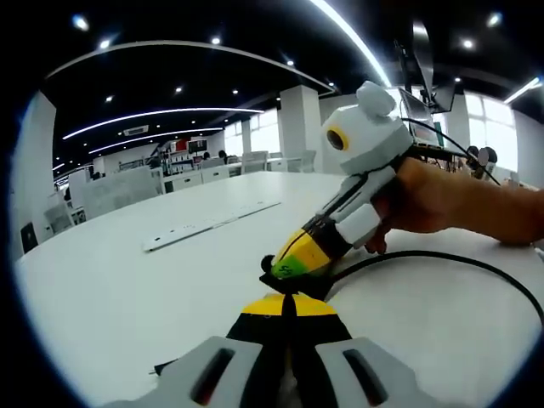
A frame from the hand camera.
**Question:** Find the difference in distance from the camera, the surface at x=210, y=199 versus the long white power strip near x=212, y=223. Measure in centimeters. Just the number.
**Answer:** 17.5

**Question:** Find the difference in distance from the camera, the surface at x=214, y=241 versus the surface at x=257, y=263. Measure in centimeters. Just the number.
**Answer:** 5.1

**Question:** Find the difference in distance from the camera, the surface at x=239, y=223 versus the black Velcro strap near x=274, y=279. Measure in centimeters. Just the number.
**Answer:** 14.2

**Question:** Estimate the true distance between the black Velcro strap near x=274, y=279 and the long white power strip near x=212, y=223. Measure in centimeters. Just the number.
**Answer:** 18.7

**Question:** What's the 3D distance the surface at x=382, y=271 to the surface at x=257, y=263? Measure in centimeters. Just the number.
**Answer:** 12.5

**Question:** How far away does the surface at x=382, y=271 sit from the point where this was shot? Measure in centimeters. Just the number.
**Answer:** 14.3

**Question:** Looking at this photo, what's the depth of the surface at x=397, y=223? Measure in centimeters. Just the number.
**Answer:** 14.9

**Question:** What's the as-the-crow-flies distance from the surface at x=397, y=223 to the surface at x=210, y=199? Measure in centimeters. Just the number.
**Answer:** 44.9

